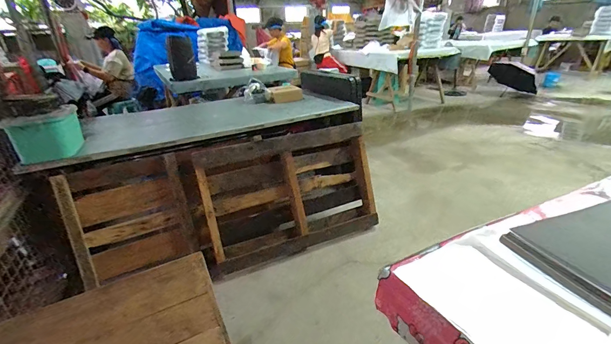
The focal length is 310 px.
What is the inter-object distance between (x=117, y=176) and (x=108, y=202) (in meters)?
0.136

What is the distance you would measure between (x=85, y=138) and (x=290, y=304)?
1.488m

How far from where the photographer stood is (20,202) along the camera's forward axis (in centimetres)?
135.4

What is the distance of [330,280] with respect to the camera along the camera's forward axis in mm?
1670

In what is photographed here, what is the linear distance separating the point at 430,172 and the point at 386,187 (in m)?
0.564

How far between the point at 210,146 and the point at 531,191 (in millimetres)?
2287

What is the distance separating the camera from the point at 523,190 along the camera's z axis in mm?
2294

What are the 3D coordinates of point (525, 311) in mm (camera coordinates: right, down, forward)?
(377, 238, 532)

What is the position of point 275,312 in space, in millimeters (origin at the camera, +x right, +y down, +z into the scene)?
(-142, 653, 1448)

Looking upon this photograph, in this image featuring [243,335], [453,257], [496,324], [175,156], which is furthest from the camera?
[175,156]

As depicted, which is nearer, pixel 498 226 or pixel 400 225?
pixel 498 226

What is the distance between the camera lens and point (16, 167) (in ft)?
4.298

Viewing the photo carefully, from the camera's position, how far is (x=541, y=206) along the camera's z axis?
0.876 metres

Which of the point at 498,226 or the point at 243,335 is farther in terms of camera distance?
the point at 243,335

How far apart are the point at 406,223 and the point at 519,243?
1.359 metres

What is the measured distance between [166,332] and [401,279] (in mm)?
710

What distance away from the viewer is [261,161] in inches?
69.45

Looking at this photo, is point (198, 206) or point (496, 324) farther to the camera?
point (198, 206)

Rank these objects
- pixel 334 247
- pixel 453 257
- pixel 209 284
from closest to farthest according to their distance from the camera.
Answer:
pixel 453 257
pixel 209 284
pixel 334 247

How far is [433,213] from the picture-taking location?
2.077m

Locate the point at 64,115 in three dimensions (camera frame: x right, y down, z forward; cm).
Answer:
(-117.7, -27.5, 151.6)

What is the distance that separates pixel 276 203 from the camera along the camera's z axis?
1.825 metres

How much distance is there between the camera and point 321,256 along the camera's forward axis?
1.819 meters
